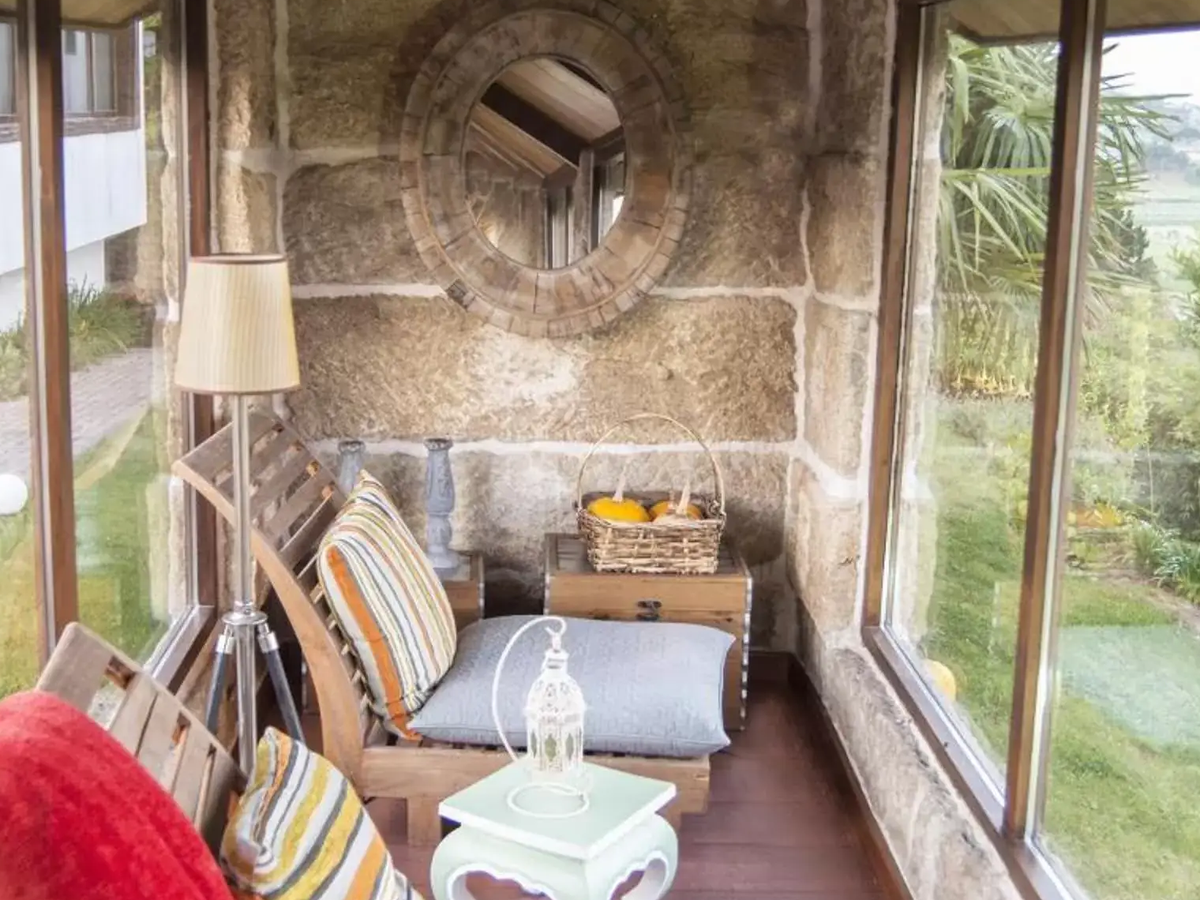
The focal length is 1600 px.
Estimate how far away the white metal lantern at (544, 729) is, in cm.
300.6
